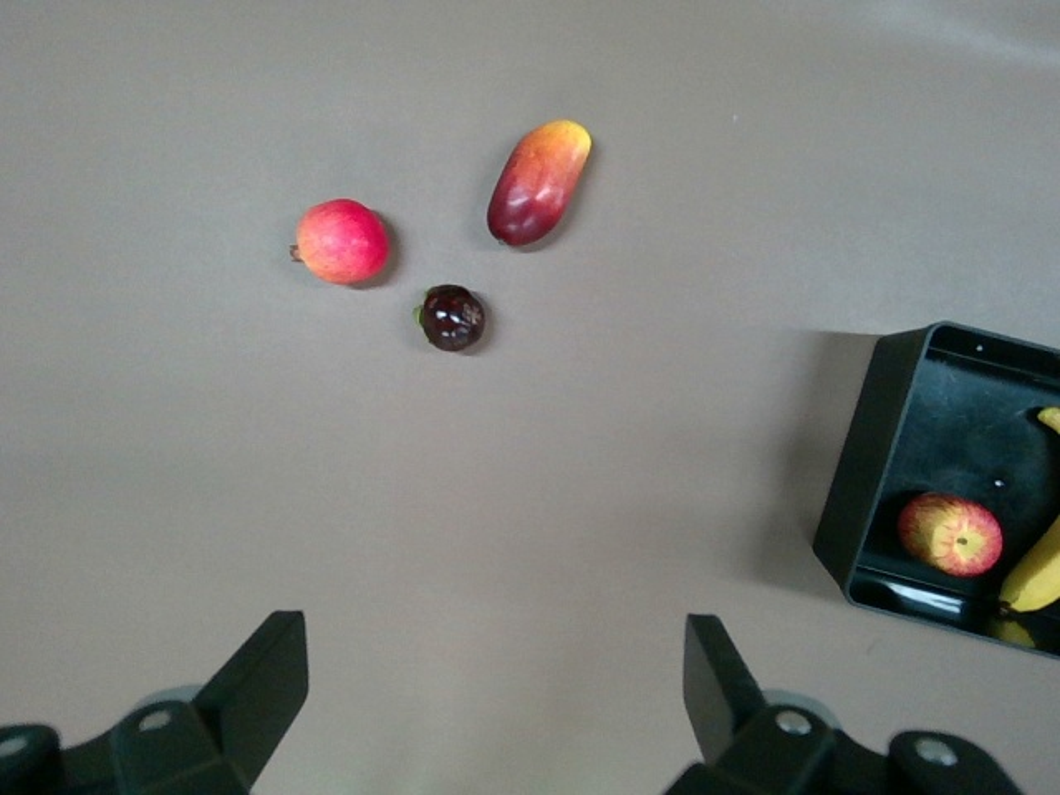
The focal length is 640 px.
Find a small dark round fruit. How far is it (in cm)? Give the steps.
Location: (451, 313)
Edges: (419, 318), (486, 318)
Apparent size = 486 - 419 = 67 px
Physical size ~ 5.9 cm
Distance from the camera = focal length * physical size / apparent size = 640 * 5.9 / 67 = 56.4 cm
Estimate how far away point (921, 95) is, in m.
0.576
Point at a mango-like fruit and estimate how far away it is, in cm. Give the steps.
Location: (547, 161)
Edges: (509, 245), (566, 119)
Apparent size = sqrt((566 - 509)**2 + (245 - 119)**2) = 138 px
Physical size ~ 11.8 cm
Distance from the camera = focal length * physical size / apparent size = 640 * 11.8 / 138 = 54.7 cm
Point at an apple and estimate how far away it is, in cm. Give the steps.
Location: (948, 530)
Edges: (934, 565), (966, 501)
Apparent size = sqrt((966 - 934)**2 + (565 - 501)**2) = 72 px
Physical size ~ 6.2 cm
Distance from the camera = focal length * physical size / apparent size = 640 * 6.2 / 72 = 55.1 cm
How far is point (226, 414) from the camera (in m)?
0.648
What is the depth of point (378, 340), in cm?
63.0
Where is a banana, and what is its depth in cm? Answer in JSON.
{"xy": [1032, 583], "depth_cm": 57.1}
